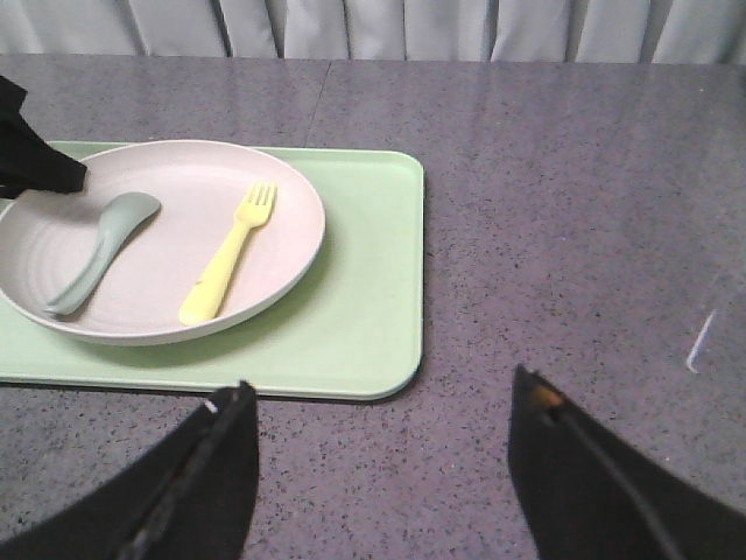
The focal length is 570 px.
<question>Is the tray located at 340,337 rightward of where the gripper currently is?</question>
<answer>nope</answer>
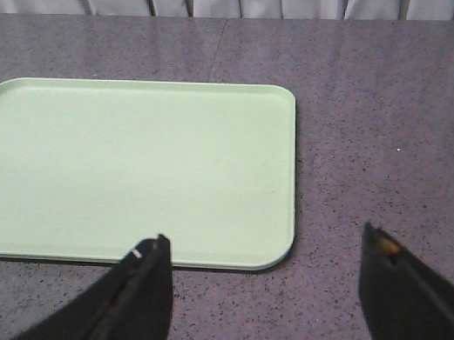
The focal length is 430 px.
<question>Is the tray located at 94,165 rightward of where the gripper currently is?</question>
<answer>nope</answer>
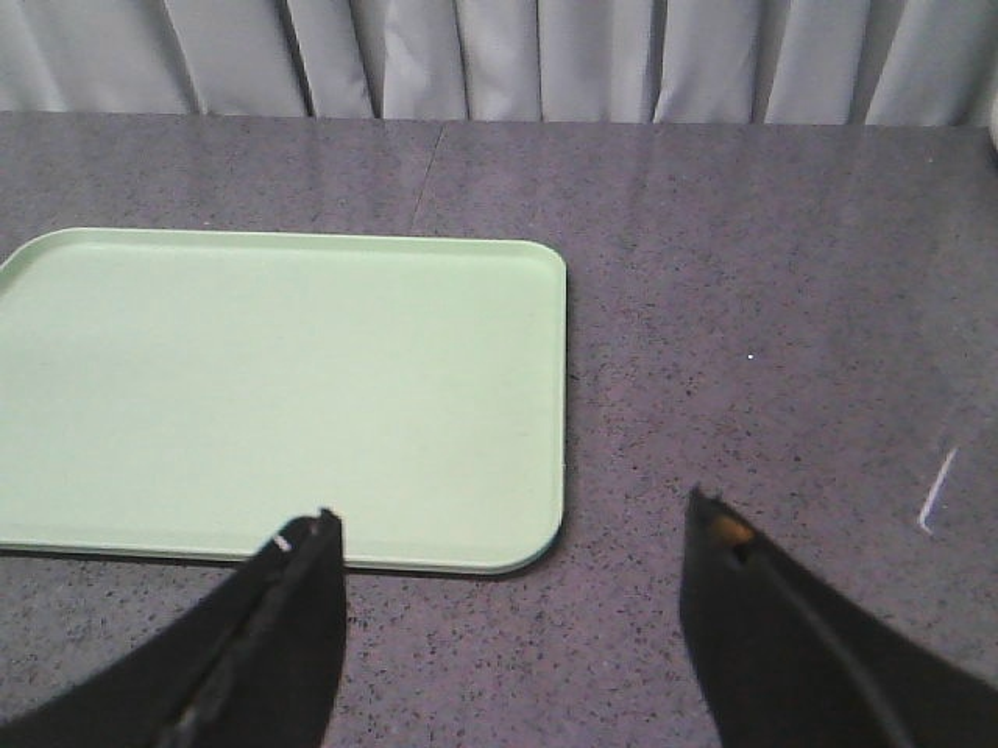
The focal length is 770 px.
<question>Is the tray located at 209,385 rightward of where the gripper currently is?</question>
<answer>nope</answer>
